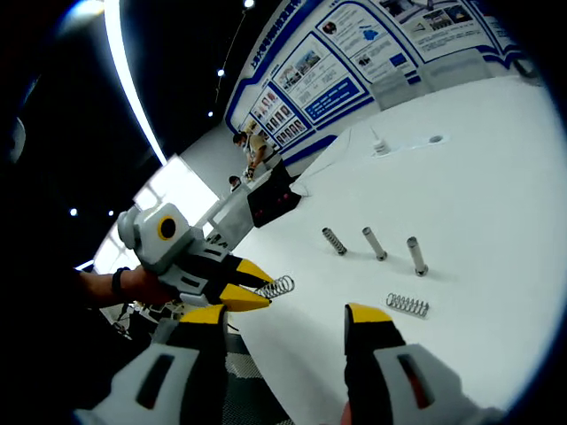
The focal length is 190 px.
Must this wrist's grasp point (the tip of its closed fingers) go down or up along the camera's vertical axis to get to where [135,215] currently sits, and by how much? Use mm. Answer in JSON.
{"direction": "up", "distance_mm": 67}

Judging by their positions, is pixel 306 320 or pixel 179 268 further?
pixel 306 320

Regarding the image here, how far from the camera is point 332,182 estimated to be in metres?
0.571

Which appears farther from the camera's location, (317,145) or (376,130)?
(317,145)

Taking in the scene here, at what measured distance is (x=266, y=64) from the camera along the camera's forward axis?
2.118 meters

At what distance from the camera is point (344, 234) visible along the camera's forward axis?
0.343 meters

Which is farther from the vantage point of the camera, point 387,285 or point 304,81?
point 304,81

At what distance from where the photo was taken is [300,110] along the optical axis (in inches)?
101.77

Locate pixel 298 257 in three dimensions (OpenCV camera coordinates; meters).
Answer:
(0.025, 0.081, 0.397)

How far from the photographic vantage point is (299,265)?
1.213 feet

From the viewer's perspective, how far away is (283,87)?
2.370 metres

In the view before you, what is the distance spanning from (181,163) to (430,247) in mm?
4975

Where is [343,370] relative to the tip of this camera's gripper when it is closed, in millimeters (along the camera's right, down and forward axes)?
(58, 104, 23)

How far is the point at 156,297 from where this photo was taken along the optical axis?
19.8 centimetres

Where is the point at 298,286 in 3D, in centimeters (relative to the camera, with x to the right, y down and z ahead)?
(2.1, 12.0, 32.1)

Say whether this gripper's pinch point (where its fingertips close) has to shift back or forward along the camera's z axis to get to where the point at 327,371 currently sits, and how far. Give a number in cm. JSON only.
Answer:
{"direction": "forward", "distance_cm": 3.3}

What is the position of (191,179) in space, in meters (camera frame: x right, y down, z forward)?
(-2.350, -1.008, 4.145)

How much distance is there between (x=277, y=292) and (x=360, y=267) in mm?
140

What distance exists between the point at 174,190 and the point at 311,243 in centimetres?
458.3

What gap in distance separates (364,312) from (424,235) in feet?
0.619

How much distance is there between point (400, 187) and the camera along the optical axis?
31.4 centimetres

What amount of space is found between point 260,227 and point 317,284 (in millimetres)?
487

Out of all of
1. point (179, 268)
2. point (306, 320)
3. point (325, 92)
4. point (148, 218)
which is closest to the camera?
point (148, 218)

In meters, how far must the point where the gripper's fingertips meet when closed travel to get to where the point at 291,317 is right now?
0.173

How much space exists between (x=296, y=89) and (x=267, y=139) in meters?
1.640

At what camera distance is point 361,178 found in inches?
17.92

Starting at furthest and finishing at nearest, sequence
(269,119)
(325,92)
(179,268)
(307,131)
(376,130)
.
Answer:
(269,119) > (307,131) > (325,92) > (376,130) > (179,268)
